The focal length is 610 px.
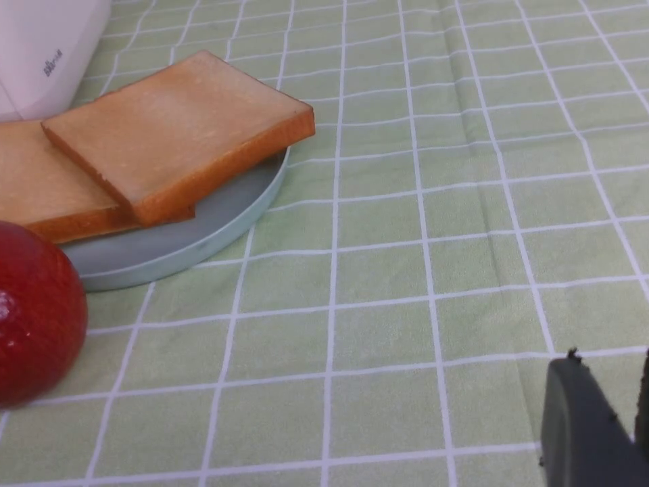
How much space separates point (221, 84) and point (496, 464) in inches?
10.96

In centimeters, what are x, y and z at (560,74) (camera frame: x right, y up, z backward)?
(15.8, 11.3, -40.4)

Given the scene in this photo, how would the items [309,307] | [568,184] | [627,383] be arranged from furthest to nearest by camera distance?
[568,184] → [309,307] → [627,383]

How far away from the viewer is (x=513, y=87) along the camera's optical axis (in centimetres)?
40.4

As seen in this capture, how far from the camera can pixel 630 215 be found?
0.299m

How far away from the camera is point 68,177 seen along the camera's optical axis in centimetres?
36.2

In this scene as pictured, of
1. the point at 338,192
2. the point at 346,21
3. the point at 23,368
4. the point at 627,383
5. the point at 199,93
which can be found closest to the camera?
the point at 627,383

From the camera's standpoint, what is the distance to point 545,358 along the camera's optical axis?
0.250 metres

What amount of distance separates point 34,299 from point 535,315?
211 millimetres

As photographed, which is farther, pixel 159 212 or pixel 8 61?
pixel 8 61

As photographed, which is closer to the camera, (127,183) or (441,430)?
(441,430)

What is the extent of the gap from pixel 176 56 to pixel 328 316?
33.5 cm

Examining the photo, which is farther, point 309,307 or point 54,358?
point 309,307

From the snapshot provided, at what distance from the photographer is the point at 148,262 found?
1.077ft

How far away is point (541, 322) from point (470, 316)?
3.1 cm

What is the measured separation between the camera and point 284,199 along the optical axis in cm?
36.1

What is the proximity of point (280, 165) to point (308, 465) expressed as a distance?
182mm

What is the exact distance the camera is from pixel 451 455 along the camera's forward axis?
0.748 ft

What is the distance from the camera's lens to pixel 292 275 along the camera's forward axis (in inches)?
12.40

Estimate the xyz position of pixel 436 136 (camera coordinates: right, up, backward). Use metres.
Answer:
(0.070, 0.067, -0.380)

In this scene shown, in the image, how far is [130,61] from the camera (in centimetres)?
54.1

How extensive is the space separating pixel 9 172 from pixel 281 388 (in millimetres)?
216

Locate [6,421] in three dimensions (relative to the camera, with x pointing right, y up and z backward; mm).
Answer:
(-141, -79, -284)
